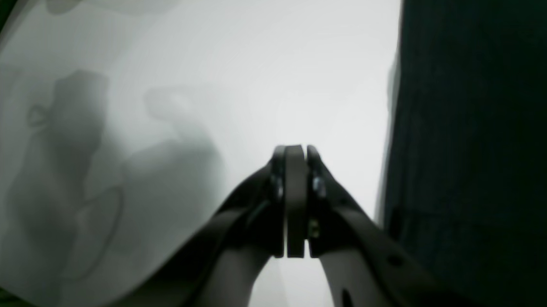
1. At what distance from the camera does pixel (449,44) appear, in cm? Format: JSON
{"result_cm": 20.5}
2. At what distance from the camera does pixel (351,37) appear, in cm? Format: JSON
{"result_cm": 22.6}
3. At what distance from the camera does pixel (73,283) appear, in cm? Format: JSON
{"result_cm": 24.0}
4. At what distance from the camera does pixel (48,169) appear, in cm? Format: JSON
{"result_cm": 28.2}
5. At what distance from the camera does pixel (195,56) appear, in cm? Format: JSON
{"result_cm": 26.5}
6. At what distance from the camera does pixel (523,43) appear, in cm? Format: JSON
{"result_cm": 19.2}
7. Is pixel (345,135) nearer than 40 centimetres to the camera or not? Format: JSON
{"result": true}
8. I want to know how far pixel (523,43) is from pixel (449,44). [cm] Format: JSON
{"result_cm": 5.4}
